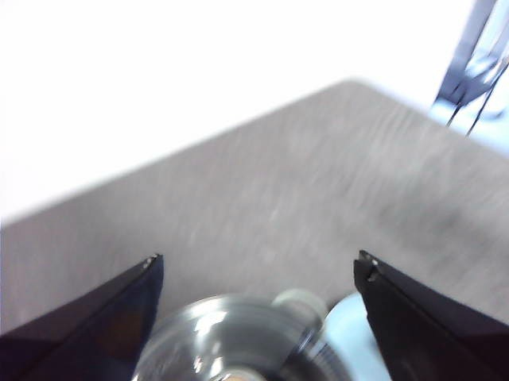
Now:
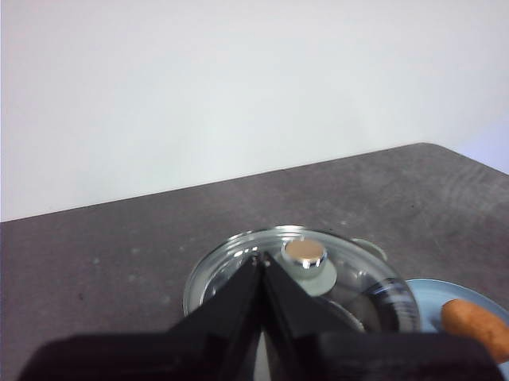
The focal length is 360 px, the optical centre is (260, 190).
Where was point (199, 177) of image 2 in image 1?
[94, 173]
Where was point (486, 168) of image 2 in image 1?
[413, 110]
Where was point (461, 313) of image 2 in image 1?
hidden
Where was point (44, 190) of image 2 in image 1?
out of view
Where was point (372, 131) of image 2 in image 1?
[295, 76]
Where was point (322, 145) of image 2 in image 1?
[240, 103]
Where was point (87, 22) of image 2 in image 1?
out of view
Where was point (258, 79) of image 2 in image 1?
[146, 43]
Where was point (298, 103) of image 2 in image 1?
[204, 62]
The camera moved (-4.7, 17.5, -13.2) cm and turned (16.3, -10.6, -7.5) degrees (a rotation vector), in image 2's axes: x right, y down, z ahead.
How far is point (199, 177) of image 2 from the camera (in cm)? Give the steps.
Same point in image 1: (94, 173)
Lens distortion: small
With the camera's turn undone = (94, 173) rotated by (-16.3, 10.6, 7.5) degrees = (164, 258)
Disparity in y = 258 - 177 = 81 px
Pixels from centre = 258 - 190 = 68 px
Depth = (focal length × move down - pixels from centre × move ahead) / disparity = (360 × 17.5 - 68 × (-13.2)) / 81 = (6300 - (-897.6)) / 81 = 7197.6 / 81 = 88.9 cm
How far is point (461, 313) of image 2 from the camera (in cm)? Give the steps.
Same point in image 1: hidden, so can't triangulate
Depth ≈ 47.4 cm
